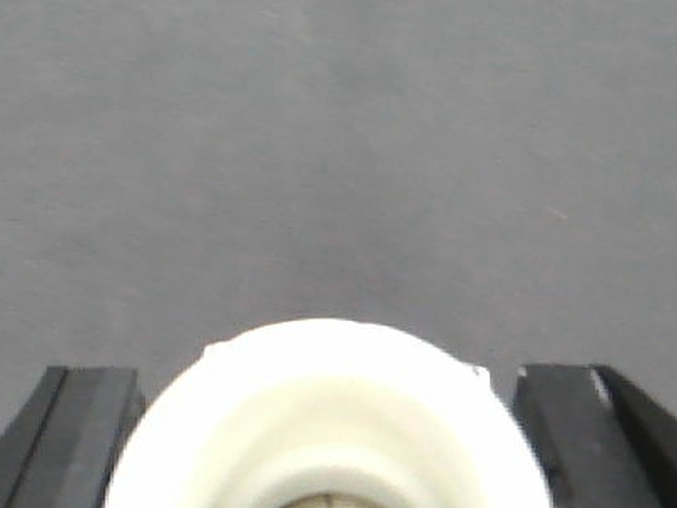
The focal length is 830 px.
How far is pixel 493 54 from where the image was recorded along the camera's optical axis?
66.7 centimetres

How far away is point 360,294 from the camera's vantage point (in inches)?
20.62

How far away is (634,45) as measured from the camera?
2.224 ft

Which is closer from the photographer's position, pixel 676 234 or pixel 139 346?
pixel 139 346

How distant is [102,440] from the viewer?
0.324 ft

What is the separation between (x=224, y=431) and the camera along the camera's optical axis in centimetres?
9.8

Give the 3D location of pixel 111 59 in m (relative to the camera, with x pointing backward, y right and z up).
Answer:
(-0.666, -0.186, 0.159)

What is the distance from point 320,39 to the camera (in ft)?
2.234

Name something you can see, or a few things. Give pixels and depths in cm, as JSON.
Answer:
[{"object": "round white cap", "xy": [328, 448], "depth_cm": 10.7}]

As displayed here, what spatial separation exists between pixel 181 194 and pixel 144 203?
1.01 inches

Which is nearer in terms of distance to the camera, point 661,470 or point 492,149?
point 661,470

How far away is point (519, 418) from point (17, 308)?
458mm

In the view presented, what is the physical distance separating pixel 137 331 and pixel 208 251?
7.2 centimetres

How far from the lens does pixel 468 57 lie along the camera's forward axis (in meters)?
0.664

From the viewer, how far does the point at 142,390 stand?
1.569 feet

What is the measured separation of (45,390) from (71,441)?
0.011 metres

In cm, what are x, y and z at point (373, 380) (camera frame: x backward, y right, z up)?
(-10.2, 0.4, -1.5)

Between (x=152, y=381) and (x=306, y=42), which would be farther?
(x=306, y=42)
